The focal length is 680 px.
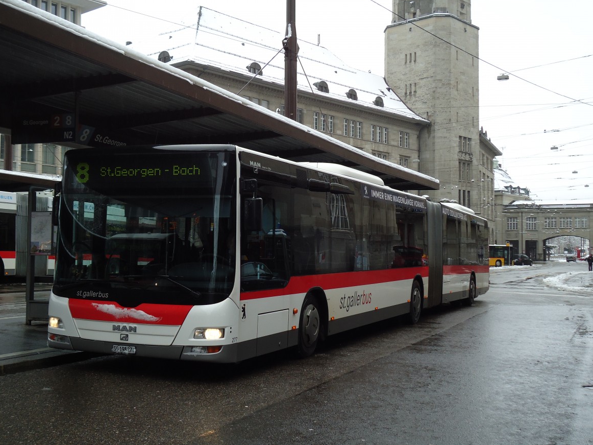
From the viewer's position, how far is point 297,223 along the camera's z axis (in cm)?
929

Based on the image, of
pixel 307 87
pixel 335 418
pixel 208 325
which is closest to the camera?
pixel 335 418

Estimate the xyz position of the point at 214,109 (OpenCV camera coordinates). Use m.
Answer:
(-1.33, -1.82, 10.98)

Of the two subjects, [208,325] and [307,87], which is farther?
[307,87]

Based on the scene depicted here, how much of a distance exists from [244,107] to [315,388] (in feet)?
17.7

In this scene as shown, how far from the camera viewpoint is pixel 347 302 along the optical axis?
11.0m

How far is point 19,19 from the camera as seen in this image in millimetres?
7223

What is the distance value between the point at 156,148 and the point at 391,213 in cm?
640

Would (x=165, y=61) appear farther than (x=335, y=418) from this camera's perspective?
Yes

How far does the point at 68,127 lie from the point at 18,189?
21040mm

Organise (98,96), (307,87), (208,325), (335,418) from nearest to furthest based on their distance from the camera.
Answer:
(335,418) → (208,325) → (98,96) → (307,87)

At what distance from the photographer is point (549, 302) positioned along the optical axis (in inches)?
853

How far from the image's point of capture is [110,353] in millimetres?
7818

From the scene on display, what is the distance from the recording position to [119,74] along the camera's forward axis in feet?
31.1

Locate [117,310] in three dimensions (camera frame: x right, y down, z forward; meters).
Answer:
(-2.05, 1.00, 7.78)

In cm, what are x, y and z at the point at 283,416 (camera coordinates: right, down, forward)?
(-12, 179, 630)

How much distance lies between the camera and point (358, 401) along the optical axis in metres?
7.01

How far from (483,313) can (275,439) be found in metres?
13.0

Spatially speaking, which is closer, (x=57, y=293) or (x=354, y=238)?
(x=57, y=293)

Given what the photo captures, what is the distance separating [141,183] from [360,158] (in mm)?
8410

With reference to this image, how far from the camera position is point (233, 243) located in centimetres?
772

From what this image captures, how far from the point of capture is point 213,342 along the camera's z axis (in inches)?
298

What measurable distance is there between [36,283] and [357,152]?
18911 millimetres
